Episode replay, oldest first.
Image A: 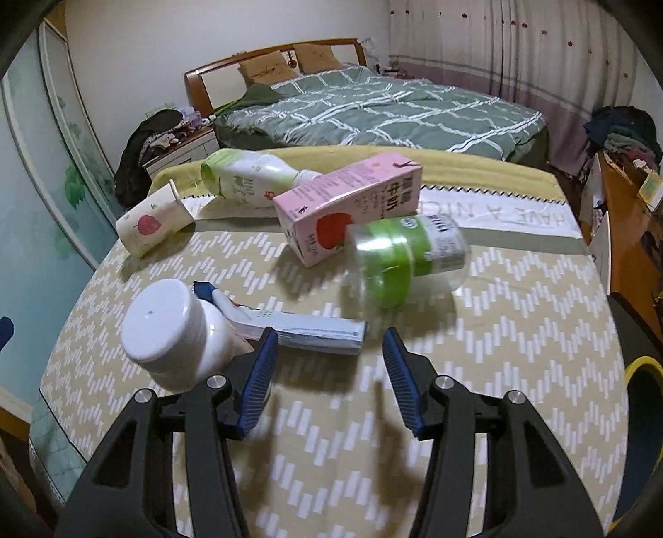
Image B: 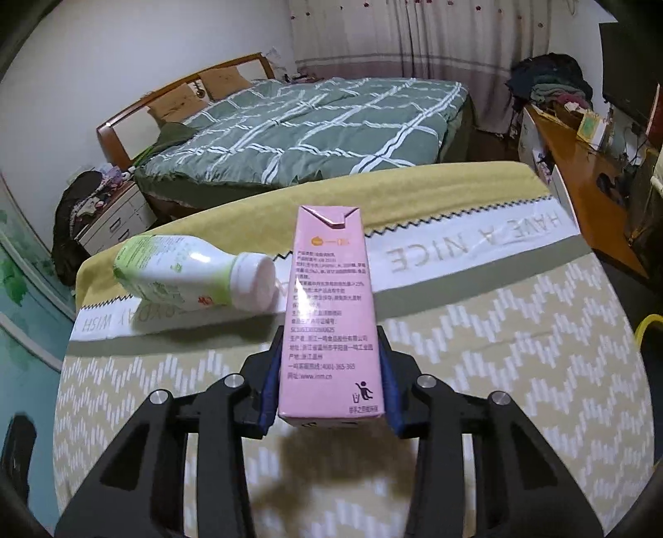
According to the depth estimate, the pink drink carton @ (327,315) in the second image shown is 10.9 centimetres from the camera.
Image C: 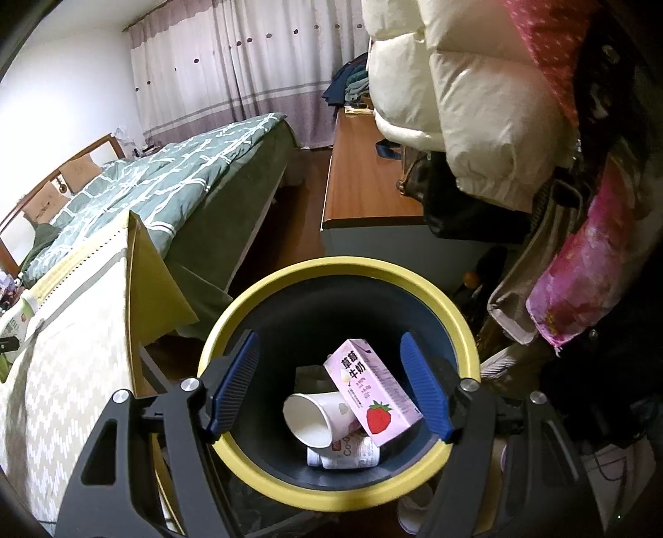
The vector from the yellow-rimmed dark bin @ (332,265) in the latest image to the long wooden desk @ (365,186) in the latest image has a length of 46.7 centimetres.
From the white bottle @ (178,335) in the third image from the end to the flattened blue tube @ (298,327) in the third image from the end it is 7.0 centimetres.
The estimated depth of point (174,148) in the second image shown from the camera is 125.3 centimetres.
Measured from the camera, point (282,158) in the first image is 30.7 centimetres away.
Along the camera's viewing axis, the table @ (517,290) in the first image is 16.2 centimetres out.
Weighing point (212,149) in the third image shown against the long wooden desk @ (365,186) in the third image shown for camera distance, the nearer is the long wooden desk @ (365,186) in the third image shown.
